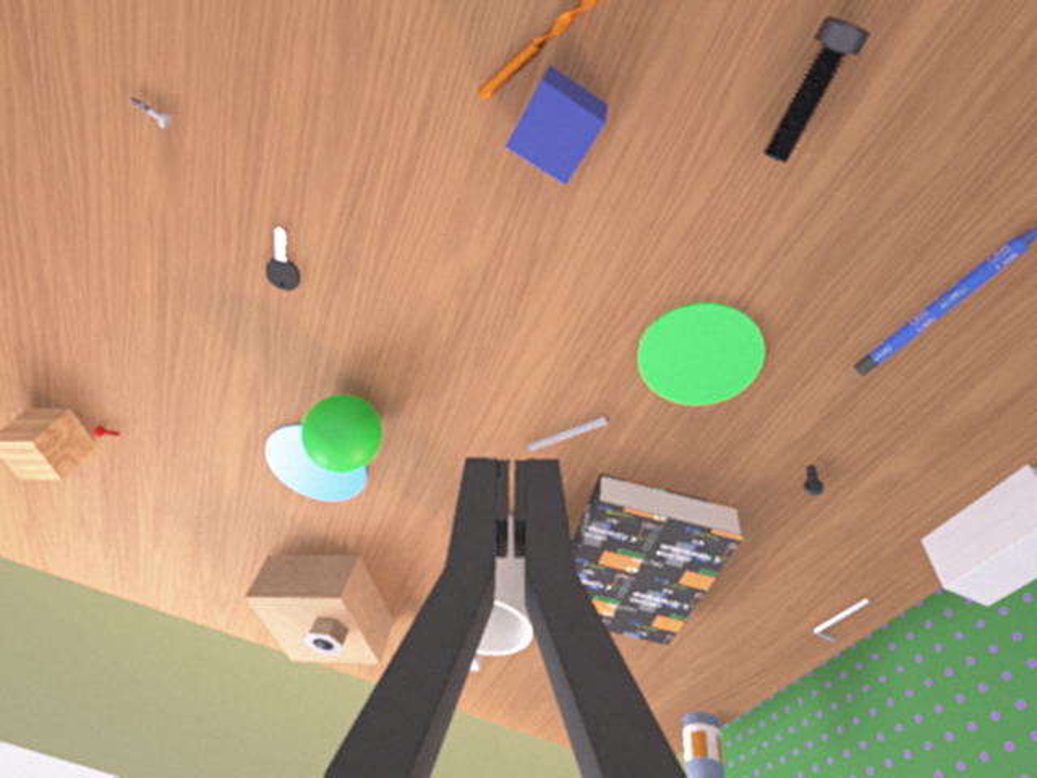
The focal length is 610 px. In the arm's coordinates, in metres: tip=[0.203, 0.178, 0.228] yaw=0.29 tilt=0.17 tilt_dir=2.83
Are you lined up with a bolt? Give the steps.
Bolt: pixel (815, 83)
Going straight down, the gripper lands at: (583, 140)
Offset right in the picture ≈ 0.122 m
Offset up in the picture ≈ 0.029 m
Picture right, in the arm's axes = (cos(yaw), sin(yaw)) = (cos(0.29), sin(0.29)) = (0.958, 0.286)
Picture up, in the arm's axes = (-sin(yaw), cos(yaw)) = (-0.286, 0.958)
Move = offset right × picture right + offset up × picture up = 0.122 × (0.958, 0.286) + 0.029 × (-0.286, 0.958) = (0.109, 0.063) m
New position = tip + move = (0.203, 0.178) + (0.109, 0.063) = (0.312, 0.241) m
Distance to move = √(0.109² + 0.063²) = 0.126 m
Lined up (within 0.02 m)? 0.126 ≥ 0.02, so no
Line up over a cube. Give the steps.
Cube: pixel (558, 125)
Going straight down, the gripper lands at: (583, 140)
Offset right in the picture ≈ -0.014 m
Offset up in the picture ≈ 0.006 m
Picture right, in the arm's axes = (cos(yaw), sin(yaw)) = (cos(0.29), sin(0.29)) = (0.958, 0.286)
Picture up, in the arm's axes = (-sin(yaw), cos(yaw)) = (-0.286, 0.958)
Move = offset right × picture right + offset up × picture up = -0.014 × (0.958, 0.286) + 0.006 × (-0.286, 0.958) = (-0.015, 0.002) m
New position = tip + move = (0.203, 0.178) + (-0.015, 0.002) = (0.188, 0.180) m
Distance to move = √((-0.015)² + 0.002²) = 0.015 m
Lined up to begin with (within 0.02 m)? 0.015 < 0.02, so yes
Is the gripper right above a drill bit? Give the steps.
Drill bit: pixel (532, 51)
Going straight down, the gripper lands at: (583, 140)
Offset right in the picture ≈ -0.034 m
Offset up in the picture ≈ 0.037 m
Picture right, in the arm's axes = (cos(yaw), sin(yaw)) = (cos(0.29), sin(0.29)) = (0.958, 0.286)
Picture up, in the arm's axes = (-sin(yaw), cos(yaw)) = (-0.286, 0.958)
Move = offset right × picture right + offset up × picture up = -0.034 × (0.958, 0.286) + 0.037 × (-0.286, 0.958) = (-0.043, 0.026) m
New position = tip + move = (0.203, 0.178) + (-0.043, 0.026) = (0.160, 0.204) m
Distance to move = √((-0.043)² + 0.026²) = 0.050 m
Lined up (within 0.02 m)? 0.050 ≥ 0.02, so no
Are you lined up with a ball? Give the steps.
Ball: pixel (341, 433)
Going straight down, the gripper lands at: (583, 140)
Offset right in the picture ≈ -0.172 m
Offset up in the picture ≈ -0.230 m
Picture right, in the arm's axes = (cos(yaw), sin(yaw)) = (cos(0.29), sin(0.29)) = (0.958, 0.286)
Picture up, in the arm's axes = (-sin(yaw), cos(yaw)) = (-0.286, 0.958)
Move = offset right × picture right + offset up × picture up = -0.172 × (0.958, 0.286) + (-0.230) × (-0.286, 0.958) = (-0.099, -0.270) m
New position = tip + move = (0.203, 0.178) + (-0.099, -0.270) = (0.104, -0.092) m
Distance to move = √((-0.099)² + (-0.270)²) = 0.288 m
Lined up (within 0.02 m)? 0.288 ≥ 0.02, so no
